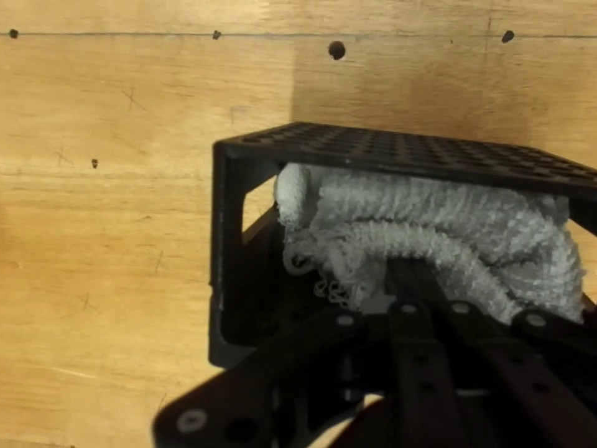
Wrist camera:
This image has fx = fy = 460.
the grey fluffy cloth at (436, 199) vs the spot at (95, 233) nearer: grey fluffy cloth at (436, 199)
the spot at (89, 262) behind the spot at (435, 124) (depth) (metres): 0.070
sensor-to-spot at (528, 118) distance (metres): 0.244
the spot at (91, 237) / the spot at (435, 124) distance (metres): 0.237
camera depth of the spot at (469, 92) (metres): 0.247
depth to the spot at (157, 160) (metres): 0.294
